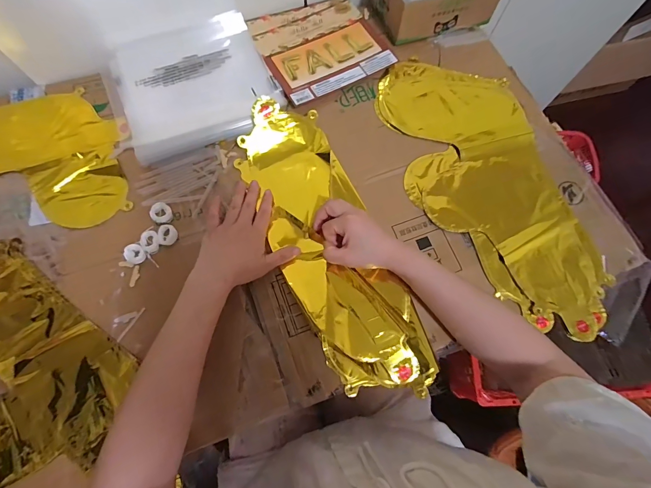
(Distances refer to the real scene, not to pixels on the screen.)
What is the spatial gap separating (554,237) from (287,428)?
1.549 feet

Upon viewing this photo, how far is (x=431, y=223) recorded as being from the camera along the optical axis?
0.459 meters

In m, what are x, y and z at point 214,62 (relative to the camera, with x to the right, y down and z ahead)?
(-0.172, -0.282, 0.511)

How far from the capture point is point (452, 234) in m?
0.458

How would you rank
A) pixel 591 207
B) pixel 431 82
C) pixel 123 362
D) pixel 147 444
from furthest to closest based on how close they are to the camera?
1. pixel 431 82
2. pixel 591 207
3. pixel 123 362
4. pixel 147 444

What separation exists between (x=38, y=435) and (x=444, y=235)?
0.541 m

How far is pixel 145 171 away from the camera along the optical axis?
0.467 m

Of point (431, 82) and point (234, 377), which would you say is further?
point (431, 82)

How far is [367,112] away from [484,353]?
14.89 inches

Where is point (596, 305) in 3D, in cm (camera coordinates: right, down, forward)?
(36.2, 8.3, 44.0)

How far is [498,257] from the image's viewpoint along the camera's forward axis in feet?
1.479

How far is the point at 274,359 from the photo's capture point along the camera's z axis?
0.405 meters

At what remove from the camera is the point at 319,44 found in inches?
21.44

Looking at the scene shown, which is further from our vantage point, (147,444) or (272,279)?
(272,279)

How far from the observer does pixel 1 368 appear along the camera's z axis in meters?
0.380

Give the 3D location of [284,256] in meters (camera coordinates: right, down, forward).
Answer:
(-0.052, 0.016, 0.418)

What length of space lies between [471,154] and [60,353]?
1.966ft

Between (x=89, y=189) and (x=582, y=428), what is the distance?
0.629 m

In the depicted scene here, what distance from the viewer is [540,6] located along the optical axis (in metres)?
0.954

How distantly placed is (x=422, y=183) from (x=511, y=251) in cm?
15.2

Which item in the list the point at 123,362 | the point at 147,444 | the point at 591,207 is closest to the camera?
the point at 147,444

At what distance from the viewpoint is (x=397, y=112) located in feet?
1.704

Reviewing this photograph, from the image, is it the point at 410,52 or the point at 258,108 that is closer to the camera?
the point at 258,108
